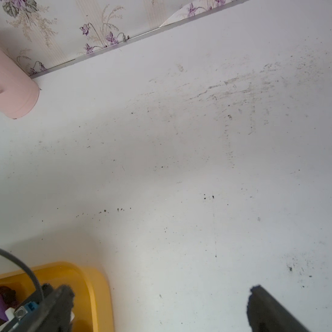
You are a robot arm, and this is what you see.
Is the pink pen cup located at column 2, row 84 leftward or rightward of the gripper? Left
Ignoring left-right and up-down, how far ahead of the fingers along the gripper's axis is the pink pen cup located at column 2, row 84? 0.340 m
